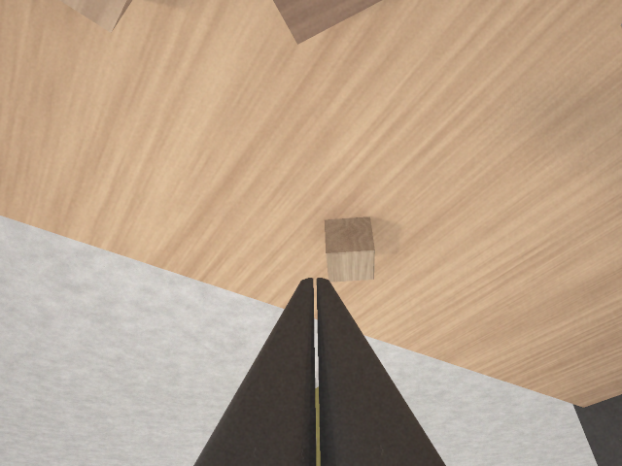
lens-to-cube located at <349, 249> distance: 286 mm
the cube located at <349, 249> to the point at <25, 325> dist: 1670 mm
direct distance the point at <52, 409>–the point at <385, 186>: 2428 mm
